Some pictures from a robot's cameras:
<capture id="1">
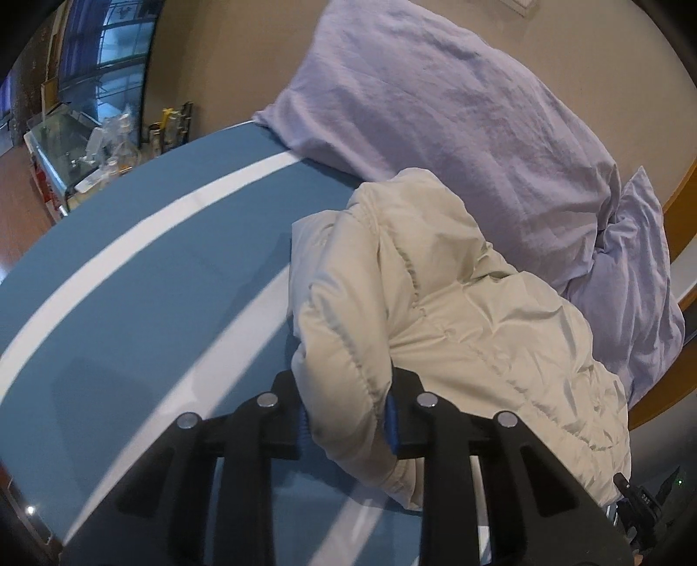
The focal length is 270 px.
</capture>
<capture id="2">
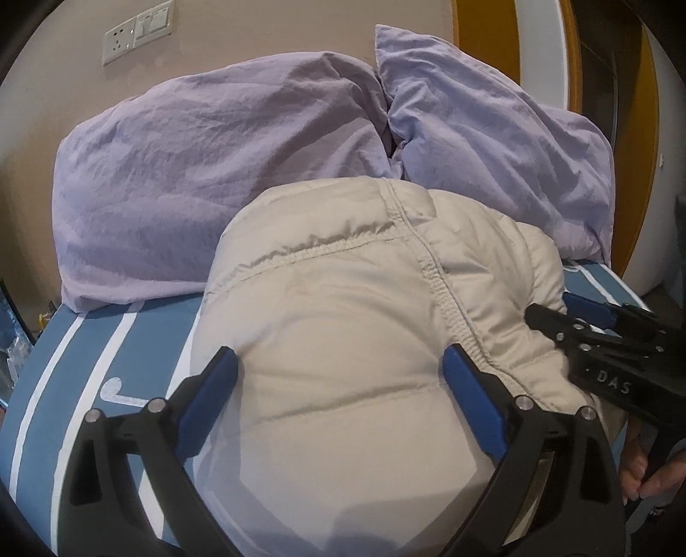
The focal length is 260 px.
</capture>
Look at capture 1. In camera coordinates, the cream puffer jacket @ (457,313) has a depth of 165 mm.
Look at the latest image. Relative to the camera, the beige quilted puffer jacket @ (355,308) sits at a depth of 124 mm.
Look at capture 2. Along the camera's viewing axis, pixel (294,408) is 96 mm out.
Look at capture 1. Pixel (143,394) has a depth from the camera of 121 mm.
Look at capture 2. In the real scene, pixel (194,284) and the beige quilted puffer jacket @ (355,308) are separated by 281 mm, point to point.
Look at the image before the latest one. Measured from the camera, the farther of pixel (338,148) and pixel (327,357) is pixel (338,148).
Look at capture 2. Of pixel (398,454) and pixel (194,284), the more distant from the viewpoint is pixel (194,284).
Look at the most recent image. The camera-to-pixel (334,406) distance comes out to 96 mm.
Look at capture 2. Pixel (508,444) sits 57 mm from the camera.
